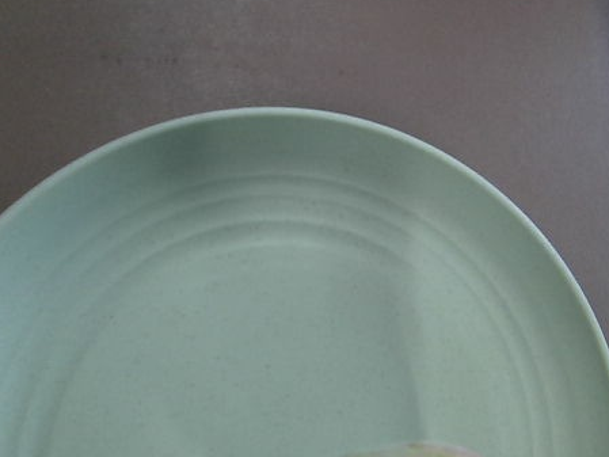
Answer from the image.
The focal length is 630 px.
- What's farther from the viewpoint: point (502, 373) or point (493, 96)?
= point (493, 96)
- how about point (134, 156), is it farther than 10 cm from the camera
True or false?
= True.
- What's the range from the camera to point (343, 183)? Give it in cm. Digits only.
= 22.0
